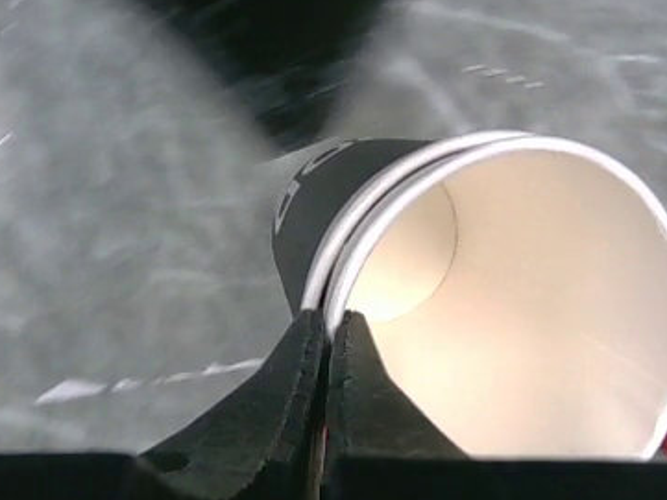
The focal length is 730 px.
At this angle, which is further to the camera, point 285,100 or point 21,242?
point 21,242

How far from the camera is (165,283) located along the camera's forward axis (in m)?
0.29

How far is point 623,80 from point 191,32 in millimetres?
274

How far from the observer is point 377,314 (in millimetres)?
225

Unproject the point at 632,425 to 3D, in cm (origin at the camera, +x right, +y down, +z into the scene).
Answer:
(6.9, 4.0, 16.5)

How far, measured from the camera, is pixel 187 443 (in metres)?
0.08

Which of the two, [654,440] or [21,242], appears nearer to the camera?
[654,440]

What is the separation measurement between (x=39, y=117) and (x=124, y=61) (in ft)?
0.12

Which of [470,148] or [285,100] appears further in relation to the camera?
[470,148]

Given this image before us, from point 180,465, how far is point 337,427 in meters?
0.02

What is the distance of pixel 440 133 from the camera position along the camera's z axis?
1.001 ft

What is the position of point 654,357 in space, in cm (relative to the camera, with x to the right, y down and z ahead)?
(7.3, 2.4, 16.3)

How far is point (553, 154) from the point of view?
0.15 m

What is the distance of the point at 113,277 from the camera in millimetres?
284

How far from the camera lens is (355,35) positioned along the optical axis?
0.10m

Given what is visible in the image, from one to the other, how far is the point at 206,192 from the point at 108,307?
58 millimetres

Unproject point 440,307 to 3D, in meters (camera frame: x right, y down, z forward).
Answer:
(0.032, 0.017, 0.220)

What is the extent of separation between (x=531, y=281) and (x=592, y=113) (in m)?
0.16

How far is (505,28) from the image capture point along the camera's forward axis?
1.005ft

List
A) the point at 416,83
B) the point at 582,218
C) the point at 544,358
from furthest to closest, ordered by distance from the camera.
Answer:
1. the point at 416,83
2. the point at 544,358
3. the point at 582,218

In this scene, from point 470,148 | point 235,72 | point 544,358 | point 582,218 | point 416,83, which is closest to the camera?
point 235,72

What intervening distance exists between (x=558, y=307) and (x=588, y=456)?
0.124 ft

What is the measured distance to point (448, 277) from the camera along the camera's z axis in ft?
0.73
